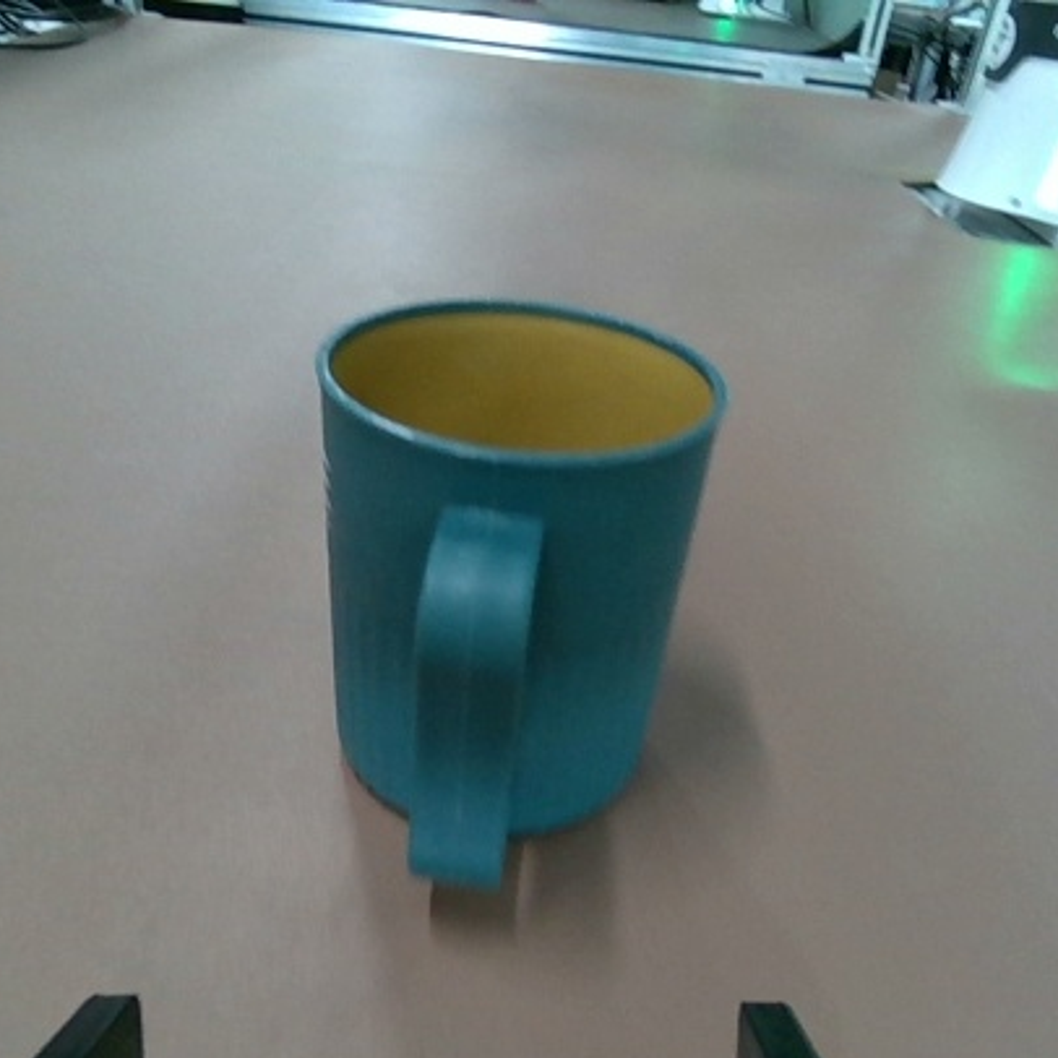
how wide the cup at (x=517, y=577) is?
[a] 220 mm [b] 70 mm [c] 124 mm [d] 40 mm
b
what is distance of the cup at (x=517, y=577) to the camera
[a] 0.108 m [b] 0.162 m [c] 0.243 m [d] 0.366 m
b
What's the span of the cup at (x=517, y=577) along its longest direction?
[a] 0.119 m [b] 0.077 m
a
